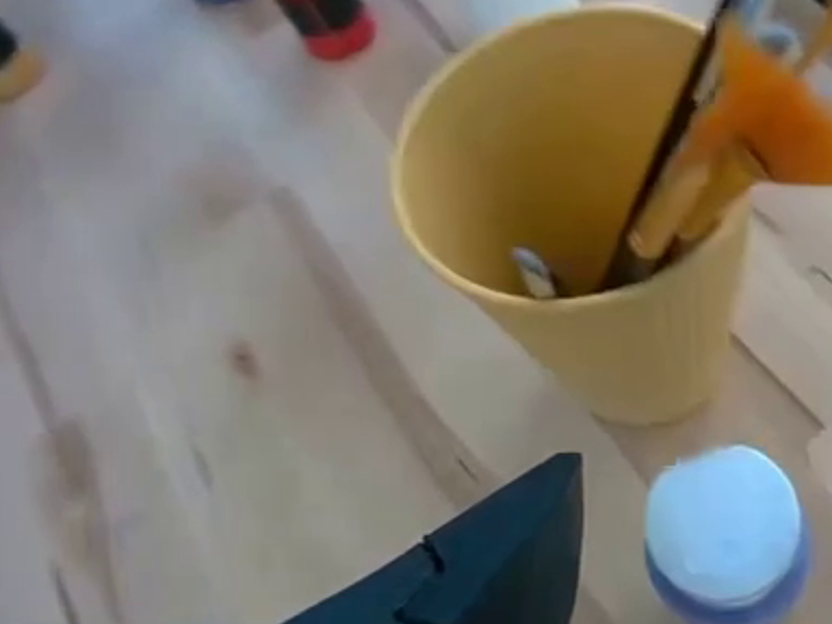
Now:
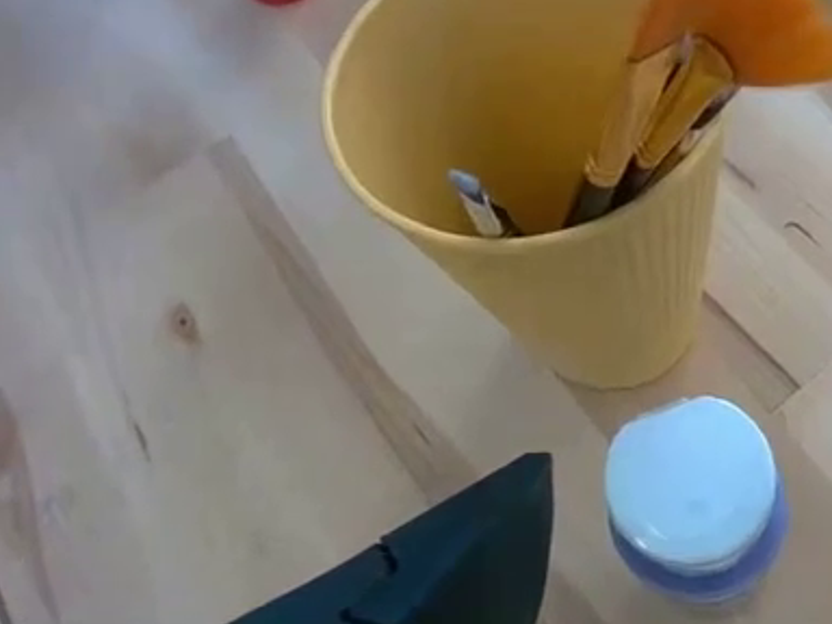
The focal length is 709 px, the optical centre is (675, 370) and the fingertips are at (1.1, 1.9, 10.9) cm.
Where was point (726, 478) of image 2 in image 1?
[756, 522]
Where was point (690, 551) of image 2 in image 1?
[720, 587]
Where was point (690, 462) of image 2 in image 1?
[723, 506]
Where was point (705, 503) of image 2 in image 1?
[736, 542]
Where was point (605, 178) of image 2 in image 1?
[648, 251]
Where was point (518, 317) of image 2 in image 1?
[561, 364]
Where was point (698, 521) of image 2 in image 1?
[730, 558]
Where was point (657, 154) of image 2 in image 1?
[695, 229]
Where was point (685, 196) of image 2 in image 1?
[718, 261]
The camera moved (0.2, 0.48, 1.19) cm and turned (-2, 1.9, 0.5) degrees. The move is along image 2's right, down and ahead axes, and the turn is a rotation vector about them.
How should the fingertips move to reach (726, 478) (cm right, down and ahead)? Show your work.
In image 1: (756, 522)
Lens distortion: small
Corrected for the turn = (756, 522) rotated by (2, -1.9, -0.5) degrees = (733, 495)
Shift in y = 495 - 478 = 17 px
Pixels from centre = 495 - 370 = 125 px
Depth = (focal length * move down - pixels from centre * move ahead) / shift = (709 * 0.48 - 125 * 1.19) / 17 = (340.32 - 148.75) / 17 = 191.57 / 17 = 11.3 cm
Right of the camera = (x - centre x) * depth / focal length = (726 - 675) * 11.3 / 709 = 0.8 cm
Down from the camera = (y - centre y) * depth / focal length = (478 - 370) * 11.3 / 709 = 1.7 cm
From the fingertips = (right, down, depth) - fingertips = (0.8, 1.7, 11.3) - (1.1, 1.9, 10.9) = (-0.3, -0.2, 0.4) cm
Between the fingers? yes
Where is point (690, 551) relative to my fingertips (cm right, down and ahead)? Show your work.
In image 1: (720, 587)
Lens distortion: small
Corrected for the turn = (720, 587) rotated by (2, -1.9, -0.5) degrees = (698, 560)
Shift in y = 560 - 551 = 9 px, too small to triangulate
Estimated depth ~ 10.6 cm
Right of the camera = (x - centre x) * depth / focal length = (690 - 675) * 10.6 / 709 = 0.2 cm
Down from the camera = (y - centre y) * depth / focal length = (551 - 370) * 10.6 / 709 = 2.7 cm
From the fingertips = (right, down, depth) - fingertips = (0.2, 2.7, 10.6) - (1.1, 1.9, 10.9) = (-0.9, 0.8, -0.3) cm
Between the fingers? yes
